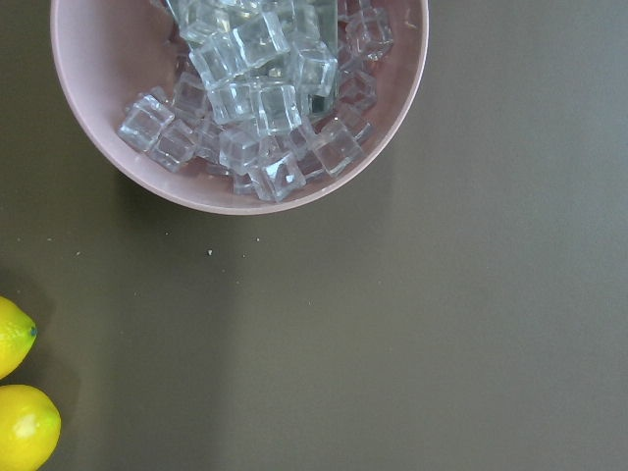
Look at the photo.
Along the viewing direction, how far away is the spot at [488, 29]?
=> It's about 0.337 m away.
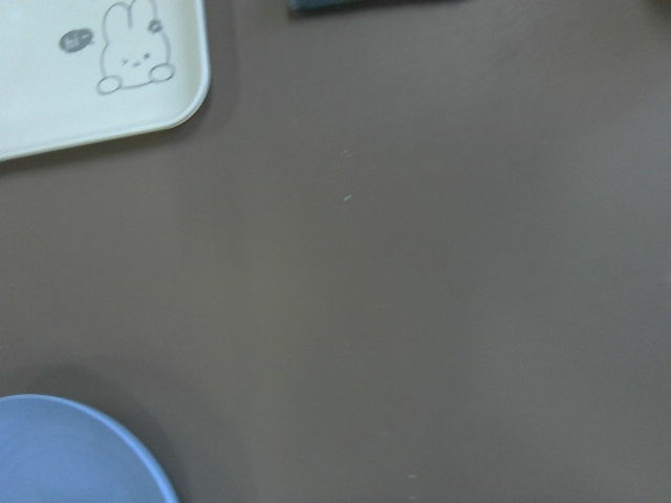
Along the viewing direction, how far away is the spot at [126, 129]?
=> It's about 0.323 m away.
